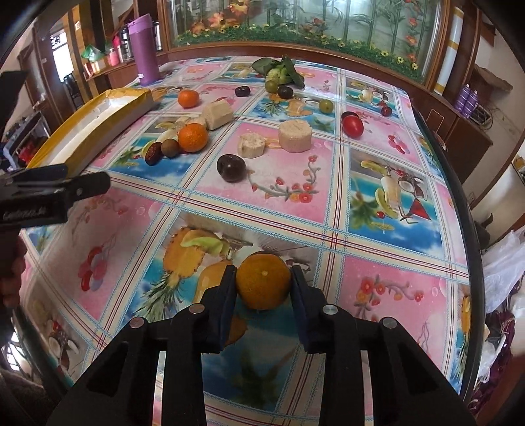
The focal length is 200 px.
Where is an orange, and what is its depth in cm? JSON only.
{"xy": [263, 283], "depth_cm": 10.1}
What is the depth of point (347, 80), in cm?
35.5
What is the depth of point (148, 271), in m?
0.136
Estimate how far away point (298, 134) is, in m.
0.193
